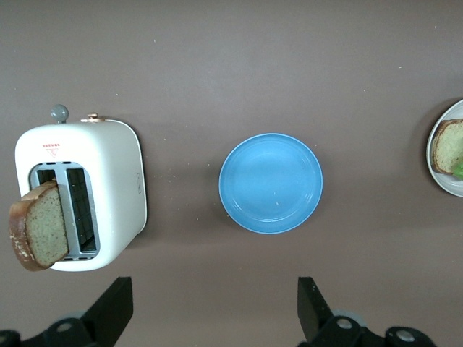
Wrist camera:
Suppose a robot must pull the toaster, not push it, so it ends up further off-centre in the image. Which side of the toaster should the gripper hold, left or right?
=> left
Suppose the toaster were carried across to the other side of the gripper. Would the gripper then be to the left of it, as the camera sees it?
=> yes
